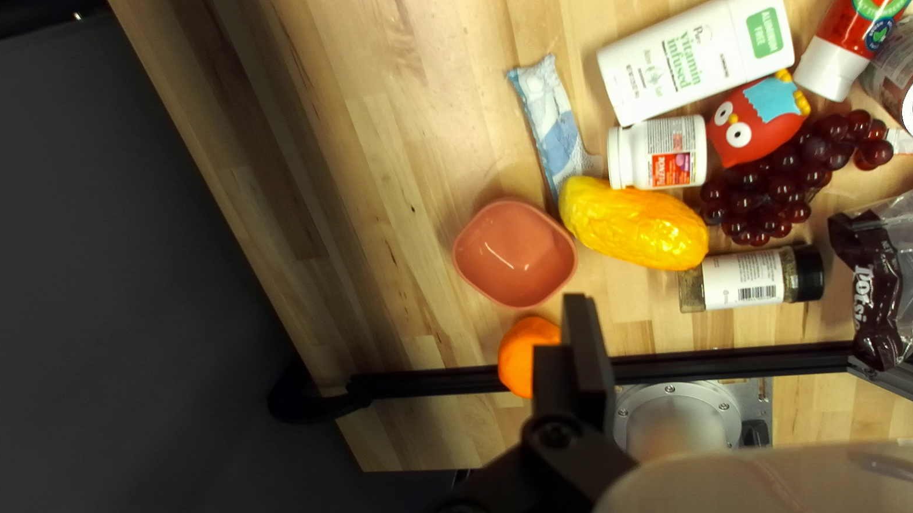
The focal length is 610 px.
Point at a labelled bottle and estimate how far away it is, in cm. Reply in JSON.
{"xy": [656, 148], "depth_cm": 42.0}
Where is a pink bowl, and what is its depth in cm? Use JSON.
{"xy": [513, 246], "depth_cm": 52.0}
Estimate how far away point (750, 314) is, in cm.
53.8
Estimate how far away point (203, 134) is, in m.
0.51
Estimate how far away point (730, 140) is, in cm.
41.2
